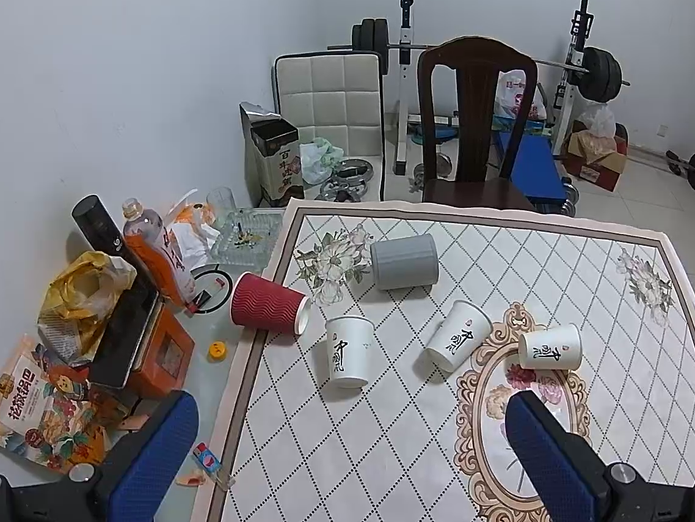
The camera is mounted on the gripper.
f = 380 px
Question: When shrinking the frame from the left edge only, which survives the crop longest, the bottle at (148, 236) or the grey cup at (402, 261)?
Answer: The grey cup

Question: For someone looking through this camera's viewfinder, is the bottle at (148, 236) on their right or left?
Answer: Left

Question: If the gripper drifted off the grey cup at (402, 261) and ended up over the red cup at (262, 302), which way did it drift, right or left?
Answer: Left

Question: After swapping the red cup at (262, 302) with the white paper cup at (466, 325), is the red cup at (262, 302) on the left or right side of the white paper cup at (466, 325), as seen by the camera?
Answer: Right

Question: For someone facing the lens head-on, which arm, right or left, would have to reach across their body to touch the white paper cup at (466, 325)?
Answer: Right

